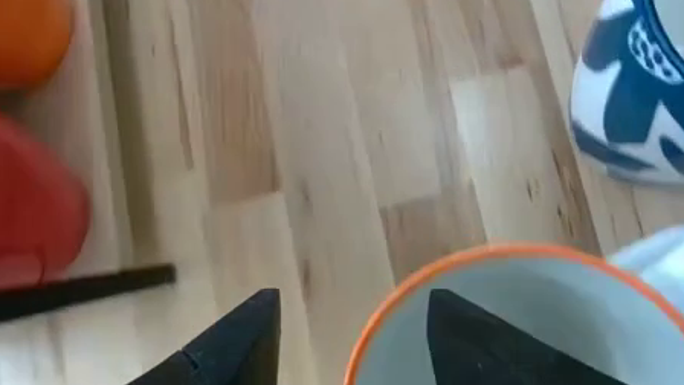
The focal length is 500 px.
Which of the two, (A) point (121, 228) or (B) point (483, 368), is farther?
(A) point (121, 228)

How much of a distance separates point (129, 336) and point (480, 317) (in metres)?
0.213

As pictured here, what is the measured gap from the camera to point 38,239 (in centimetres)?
17.6

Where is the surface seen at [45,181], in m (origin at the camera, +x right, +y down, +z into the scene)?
(-0.112, -0.004, 0.180)

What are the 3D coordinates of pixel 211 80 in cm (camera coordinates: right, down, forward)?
(-6.9, -5.9, 26.2)

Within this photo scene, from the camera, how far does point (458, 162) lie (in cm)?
23.1

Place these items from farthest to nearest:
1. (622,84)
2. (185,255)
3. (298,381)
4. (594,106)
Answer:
(185,255) → (298,381) → (594,106) → (622,84)

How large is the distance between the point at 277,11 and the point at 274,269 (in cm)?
13.4

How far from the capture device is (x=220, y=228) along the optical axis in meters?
0.246

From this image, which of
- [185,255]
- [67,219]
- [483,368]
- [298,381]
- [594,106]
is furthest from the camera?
[185,255]

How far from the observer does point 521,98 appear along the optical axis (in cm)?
23.2

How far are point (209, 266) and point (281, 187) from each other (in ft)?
0.177

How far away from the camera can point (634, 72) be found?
5.41 inches

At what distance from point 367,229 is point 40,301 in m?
0.137

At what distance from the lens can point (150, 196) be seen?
0.256 meters

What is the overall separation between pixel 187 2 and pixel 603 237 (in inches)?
9.43

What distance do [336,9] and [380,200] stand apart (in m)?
0.101

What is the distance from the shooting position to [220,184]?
0.251 meters

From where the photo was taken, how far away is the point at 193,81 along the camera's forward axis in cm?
26.4

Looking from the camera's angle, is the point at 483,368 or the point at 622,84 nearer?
the point at 483,368

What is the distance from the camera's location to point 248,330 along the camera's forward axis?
0.079 m

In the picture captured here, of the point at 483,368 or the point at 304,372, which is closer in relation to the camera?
the point at 483,368

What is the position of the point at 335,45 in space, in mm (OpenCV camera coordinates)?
(-4, -73, 253)
